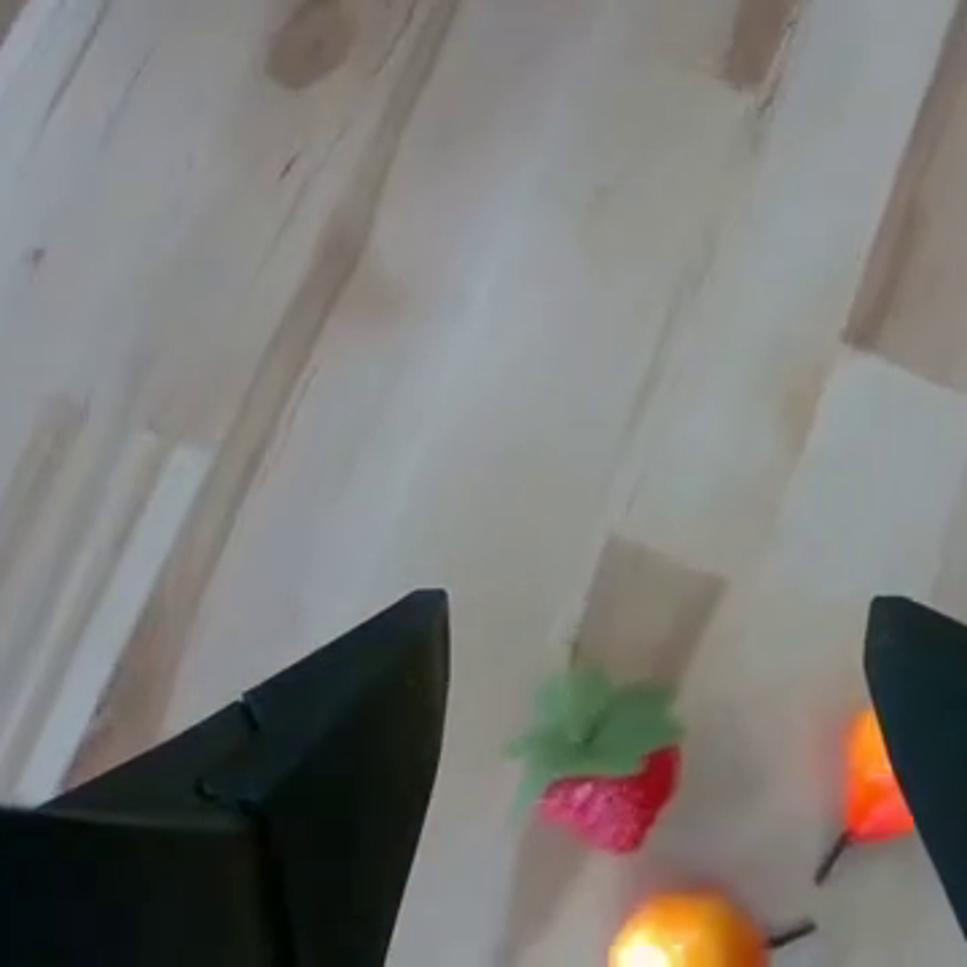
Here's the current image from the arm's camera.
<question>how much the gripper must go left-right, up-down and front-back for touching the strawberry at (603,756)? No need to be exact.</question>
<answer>0 centimeters to the left, 6 centimeters down and 6 centimeters forward</answer>
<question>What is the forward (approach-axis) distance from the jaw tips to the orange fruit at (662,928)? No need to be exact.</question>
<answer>5 centimeters</answer>
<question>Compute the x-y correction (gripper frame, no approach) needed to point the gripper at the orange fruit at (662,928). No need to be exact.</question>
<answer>1 centimeter to the right and 10 centimeters down</answer>
